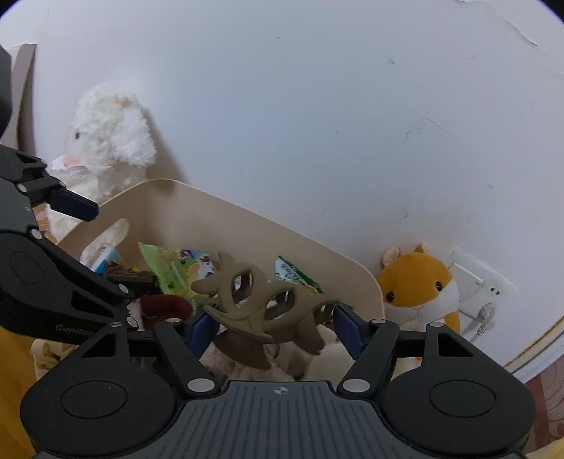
Can you tell how far the bin @ (246, 219) is from the camera? (Unit: centimeters) Tell me briefly.
The bin @ (246, 219) sits 29.6 cm from the camera.
Is it the wall socket @ (472, 282) or pixel (81, 105) that's farther from the camera? Use a full sentence.
Of the wall socket @ (472, 282) and pixel (81, 105), the one farther from the camera is the wall socket @ (472, 282).
How far away from the viewer does pixel (329, 249) sit? (Unit: centimeters) Tell me briefly.
Pixel (329, 249) is at a depth of 28.7 cm.
what depth is the orange plush hamster @ (419, 286) at
(Unit: centimeters) Use a full sentence.
Judging by eye, the orange plush hamster @ (419, 286) is 25.7 cm from the camera.
Tell me which of pixel (380, 247) and pixel (119, 259) is more distant from the lens. Use a full sentence.
In this photo, of pixel (380, 247) and pixel (119, 259), the more distant one is pixel (380, 247).
pixel (145, 323) further than 40 cm from cam
(yes/no)
No.
When you look at this picture and think about how far things are from the camera, which would you say is nearer, pixel (311, 225) or pixel (349, 37)? Use a full sentence.
In the comparison between pixel (311, 225) and pixel (349, 37), the closer to the camera is pixel (349, 37).
What's the distance between the bin @ (246, 219) and the wall socket @ (472, 282)? (Unit: centimeters) Tell me briefly.
Straight-line distance, the bin @ (246, 219) to the wall socket @ (472, 282): 32.6 cm.
